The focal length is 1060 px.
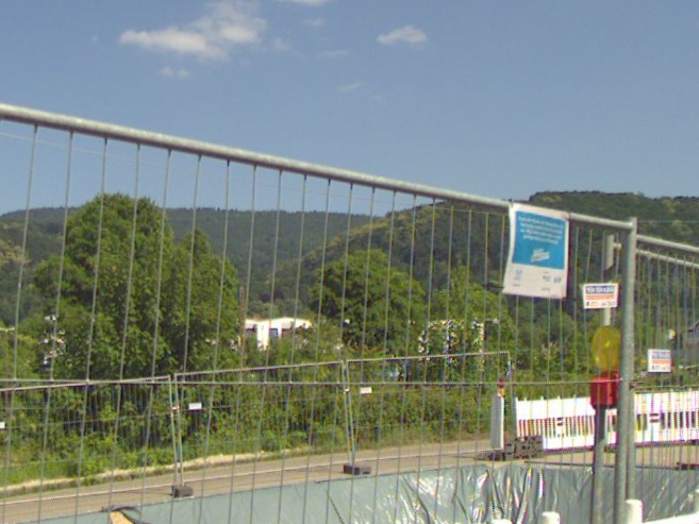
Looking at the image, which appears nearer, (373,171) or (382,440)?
(373,171)

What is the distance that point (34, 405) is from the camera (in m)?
23.4

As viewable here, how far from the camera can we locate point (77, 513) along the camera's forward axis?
15.6 m

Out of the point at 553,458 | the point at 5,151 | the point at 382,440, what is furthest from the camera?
the point at 382,440

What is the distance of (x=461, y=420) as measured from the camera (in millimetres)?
25362

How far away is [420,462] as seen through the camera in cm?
2024

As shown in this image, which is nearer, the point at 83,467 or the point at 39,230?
the point at 39,230

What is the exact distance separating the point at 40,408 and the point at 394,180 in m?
21.5

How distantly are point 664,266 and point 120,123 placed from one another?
2.93 m

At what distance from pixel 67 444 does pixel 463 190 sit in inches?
809

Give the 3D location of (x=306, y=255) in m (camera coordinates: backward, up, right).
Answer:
(-3.06, 0.02, -0.12)

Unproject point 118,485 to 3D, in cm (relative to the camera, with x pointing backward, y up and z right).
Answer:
(-1951, -408, -434)

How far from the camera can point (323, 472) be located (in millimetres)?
19411

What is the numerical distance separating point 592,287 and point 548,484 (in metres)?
15.1

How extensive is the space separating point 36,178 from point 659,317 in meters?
3.29

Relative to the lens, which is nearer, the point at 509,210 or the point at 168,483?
the point at 509,210

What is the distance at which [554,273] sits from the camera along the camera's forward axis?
401 cm

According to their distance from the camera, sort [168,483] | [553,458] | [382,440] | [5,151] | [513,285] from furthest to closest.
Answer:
[382,440]
[553,458]
[168,483]
[513,285]
[5,151]

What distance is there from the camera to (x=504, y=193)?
12.3 ft

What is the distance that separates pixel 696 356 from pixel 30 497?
17764mm

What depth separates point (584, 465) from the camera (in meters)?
18.9

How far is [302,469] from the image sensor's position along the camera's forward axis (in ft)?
66.1

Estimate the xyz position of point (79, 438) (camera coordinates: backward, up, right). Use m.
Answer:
(-22.98, -3.80, -6.01)
